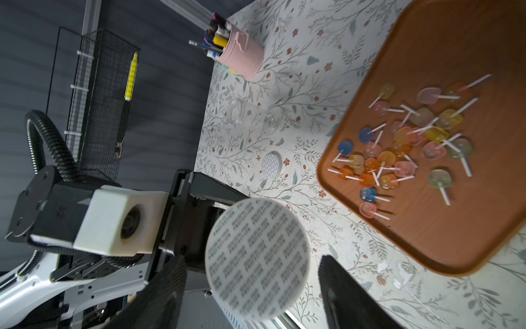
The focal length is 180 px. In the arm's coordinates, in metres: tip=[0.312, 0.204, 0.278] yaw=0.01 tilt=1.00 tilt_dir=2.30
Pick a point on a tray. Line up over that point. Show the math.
Tray: pixel (452, 41)
Where the gripper would land: (256, 266)
Error right in the picture ≈ 0.106 m
Error up in the picture ≈ 0.225 m
Picture right, in the arm's axes = (cos(yaw), sin(yaw)) = (cos(0.01), sin(0.01)) = (1.000, 0.010)
Picture up, in the arm's axes = (-sin(yaw), cos(yaw)) = (-0.010, 1.000)
Move = error right * picture right + error up * picture up = 0.106 * (1.000, 0.010) + 0.225 * (-0.010, 1.000) = (0.104, 0.226) m
Target = tip + move = (0.312, 0.204) + (0.104, 0.226) = (0.416, 0.430) m
Distance to move = sqrt(0.104^2 + 0.226^2) = 0.249 m
Lined up before moving (within 0.02 m)? 0.249 >= 0.02, so no
